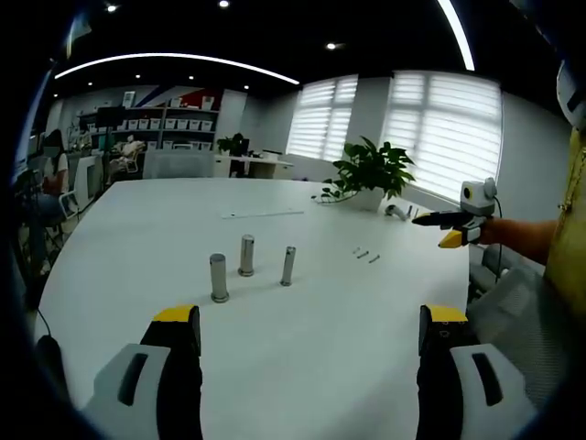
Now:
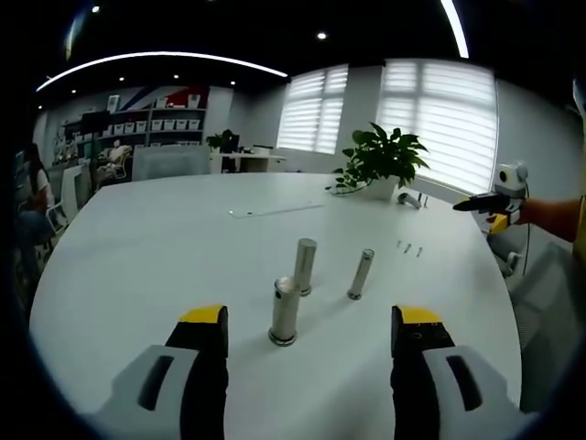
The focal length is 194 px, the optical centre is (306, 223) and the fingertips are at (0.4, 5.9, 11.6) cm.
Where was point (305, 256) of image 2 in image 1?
[245, 246]
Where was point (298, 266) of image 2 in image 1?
[242, 255]
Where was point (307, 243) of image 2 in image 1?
[248, 238]
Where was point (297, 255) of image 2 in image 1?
[241, 246]
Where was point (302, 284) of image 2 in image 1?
[245, 267]
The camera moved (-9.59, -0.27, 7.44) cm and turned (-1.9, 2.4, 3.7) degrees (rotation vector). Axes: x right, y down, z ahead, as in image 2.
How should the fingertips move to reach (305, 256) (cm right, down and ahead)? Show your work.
In image 1: (245, 246)
Lens distortion: small
Corrected for the turn = (245, 246) rotated by (1.9, -2.4, -3.7) degrees = (238, 244)
Shift in x = 238 − 305 = -67 px
Pixels from centre = 238 − 306 = -68 px
Depth = (focal length × move right − pixels from centre × move ahead) ÷ shift = (194 × (-9.59) − (-68) × 7.44) ÷ (-67) = (-1860.46 − (-505.92)) ÷ (-67) = -1354.54 ÷ (-67) = 20.2 cm
Right of the camera = (x − centre x) × depth ÷ focal length = (305 − 306) × 20.2 ÷ 194 = -0.1 cm
Down from the camera = (y − centre y) × depth ÷ focal length = (256 − 223) × 20.2 ÷ 194 = 3.4 cm
Offset = (right, down, depth) − fingertips = (-0.1, 3.4, 20.2) − (0.4, 5.9, 11.6) = (-0.5, -2.5, 8.6) cm
Would closing now pinch that exact spot? no
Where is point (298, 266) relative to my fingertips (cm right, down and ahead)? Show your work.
In image 1: (242, 255)
Lens distortion: small
Corrected for the turn = (242, 255) rotated by (1.9, -2.4, -3.7) degrees = (235, 253)
Shift in x = 235 − 298 = -63 px
Pixels from centre = 235 − 306 = -71 px
Depth = (focal length × move right − pixels from centre × move ahead) ÷ shift = (194 × (-9.59) − (-71) × 7.44) ÷ (-63) = (-1860.46 − (-528.24)) ÷ (-63) = -1332.22 ÷ (-63) = 21.1 cm
Right of the camera = (x − centre x) × depth ÷ focal length = (298 − 306) × 21.1 ÷ 194 = -0.9 cm
Down from the camera = (y − centre y) × depth ÷ focal length = (266 − 223) × 21.1 ÷ 194 = 4.7 cm
Offset = (right, down, depth) − fingertips = (-0.9, 4.7, 21.1) − (0.4, 5.9, 11.6) = (-1.3, -1.2, 9.5) cm
Would closing now pinch that exact spot? no
